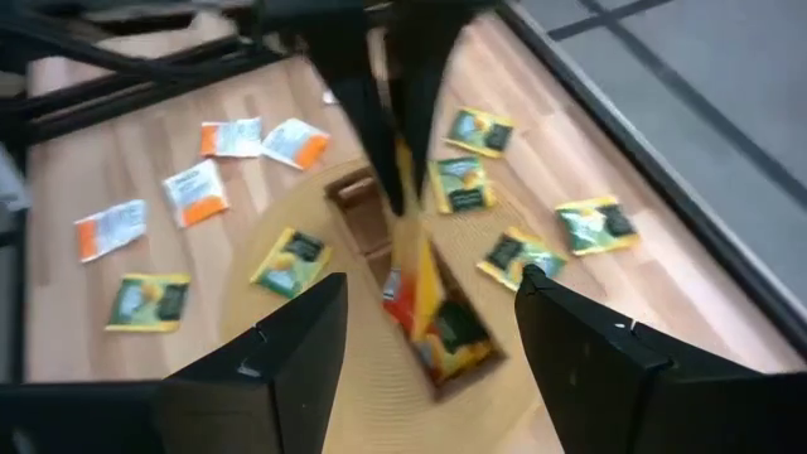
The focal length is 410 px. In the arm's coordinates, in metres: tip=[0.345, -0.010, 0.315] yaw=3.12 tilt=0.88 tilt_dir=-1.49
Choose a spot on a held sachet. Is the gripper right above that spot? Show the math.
Held sachet: at (419, 288)
Where the gripper would land: (451, 410)
Gap right in the picture ≈ -0.008 m
Gap up in the picture ≈ 0.014 m
Picture right, in the arm's axes = (cos(yaw), sin(yaw)) = (cos(3.12), sin(3.12)) = (-1.000, 0.022)
Picture up, in the arm's axes = (-sin(yaw), cos(yaw)) = (-0.022, -1.000)
Move = gap right × picture right + gap up × picture up = -0.008 × (-1.000, 0.022) + 0.014 × (-0.022, -1.000) = (0.008, -0.014) m
Target = tip + move = (0.345, -0.010) + (0.008, -0.014) = (0.353, -0.024) m
Length of the move = √(0.008² + (-0.014)²) = 0.016 m
Lined up (within 0.02 m)? 0.016 < 0.02, so yes
